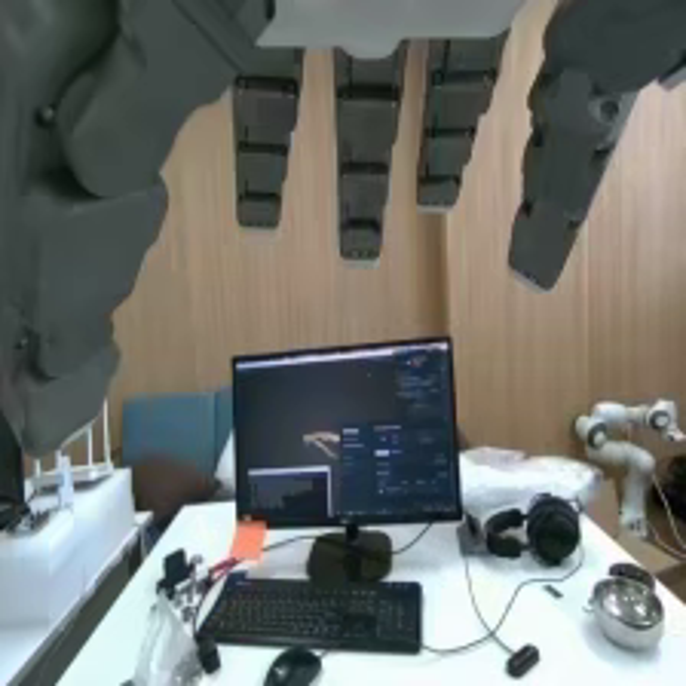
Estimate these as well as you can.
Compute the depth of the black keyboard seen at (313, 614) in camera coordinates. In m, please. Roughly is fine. About 0.85 meters from the camera.
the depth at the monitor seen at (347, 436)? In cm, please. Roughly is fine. Looks like 100 centimeters.
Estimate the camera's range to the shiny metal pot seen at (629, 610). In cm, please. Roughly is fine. That's 74 centimeters.
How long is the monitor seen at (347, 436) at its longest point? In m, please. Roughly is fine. It's 0.52 meters long.
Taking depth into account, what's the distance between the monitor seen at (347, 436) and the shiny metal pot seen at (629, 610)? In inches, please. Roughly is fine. Estimated: 24 inches.
